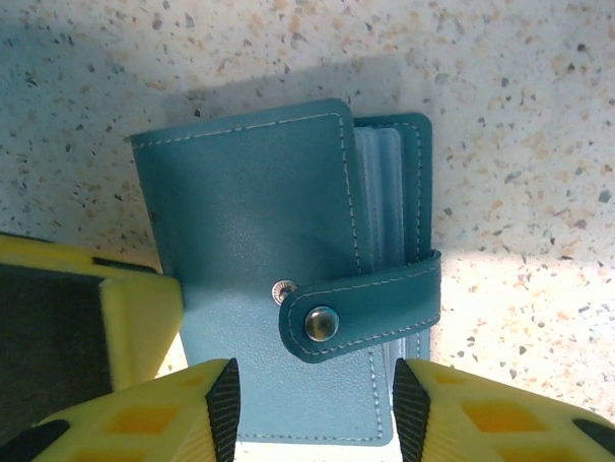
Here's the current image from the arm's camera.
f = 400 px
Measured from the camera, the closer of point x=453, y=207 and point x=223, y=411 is point x=223, y=411.
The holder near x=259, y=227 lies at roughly 11.1cm from the camera.
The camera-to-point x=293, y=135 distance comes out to 10.2cm.
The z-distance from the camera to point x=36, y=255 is 9.4cm.
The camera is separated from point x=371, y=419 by 12.5cm.
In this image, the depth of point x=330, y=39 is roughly 11.3cm.
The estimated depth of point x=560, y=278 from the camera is 12.9cm.
